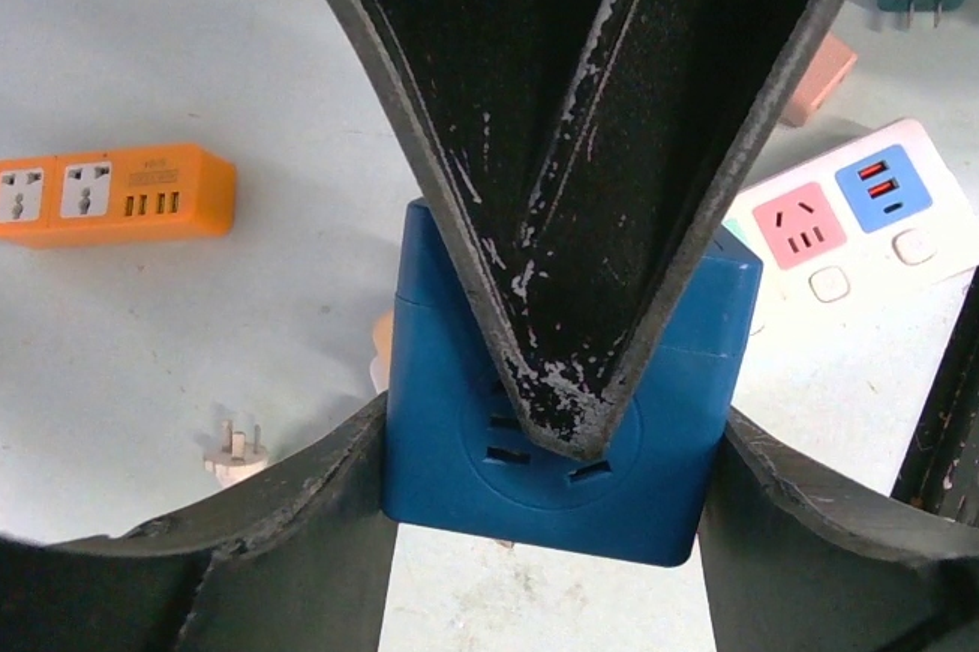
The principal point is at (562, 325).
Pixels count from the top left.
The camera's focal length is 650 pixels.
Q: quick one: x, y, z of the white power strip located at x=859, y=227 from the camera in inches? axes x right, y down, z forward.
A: 5.5, -1.8, 11.9
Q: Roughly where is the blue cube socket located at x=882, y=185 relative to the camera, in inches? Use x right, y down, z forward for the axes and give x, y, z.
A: 6.0, -2.6, 11.9
